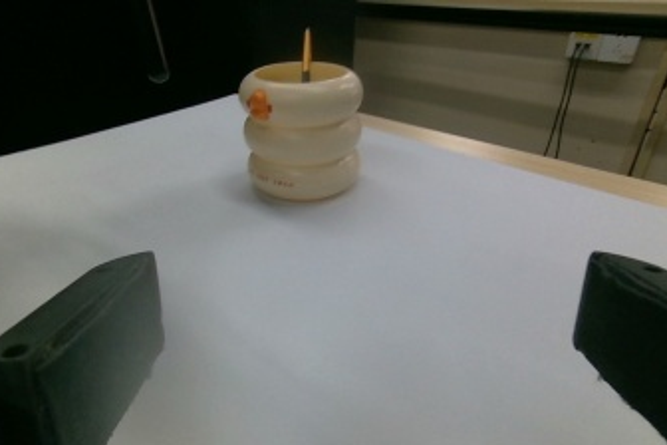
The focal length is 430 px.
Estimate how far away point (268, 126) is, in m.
0.339
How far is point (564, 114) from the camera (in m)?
1.319
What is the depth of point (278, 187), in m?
0.360
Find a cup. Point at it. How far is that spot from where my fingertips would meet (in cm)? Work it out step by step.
Where the fingertips would meet: at (363, 270), depth: about 11.2 cm
Cup: at (302, 132), depth: about 33.6 cm
Ahead = object depth - fingertip depth = 33.6 - 11.2 = 22.4 cm
Right of the fingertips: about -2.9 cm
Down from the fingertips: about -9.1 cm
Straight-line distance = sqrt(ahead^2 + right^2 + down^2) = sqrt(22.4^2 + (-2.9)^2 + (-9.1)^2) = 24.4 cm
